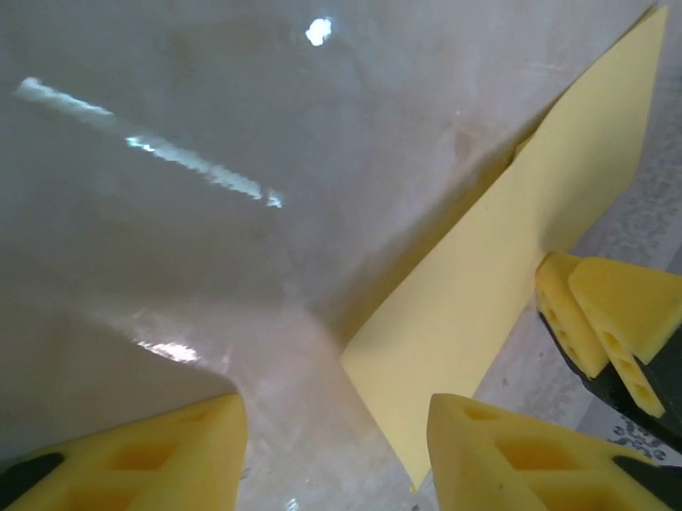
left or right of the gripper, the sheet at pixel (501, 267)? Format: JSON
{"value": "right"}

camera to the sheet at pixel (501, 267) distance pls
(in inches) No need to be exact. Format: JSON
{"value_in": 6}

